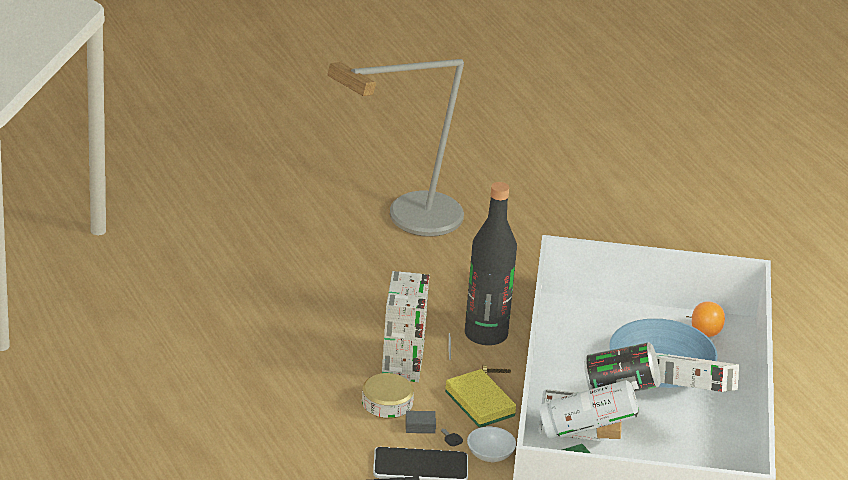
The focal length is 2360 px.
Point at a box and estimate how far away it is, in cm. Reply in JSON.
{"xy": [405, 324], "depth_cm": 389.3}
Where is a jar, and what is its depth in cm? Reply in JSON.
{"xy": [589, 409], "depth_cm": 372.6}
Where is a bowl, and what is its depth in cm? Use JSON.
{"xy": [491, 443], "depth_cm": 382.8}
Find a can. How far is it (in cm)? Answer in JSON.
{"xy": [387, 395], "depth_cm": 386.7}
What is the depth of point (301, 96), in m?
4.71
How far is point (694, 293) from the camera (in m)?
4.16
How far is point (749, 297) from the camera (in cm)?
415.1
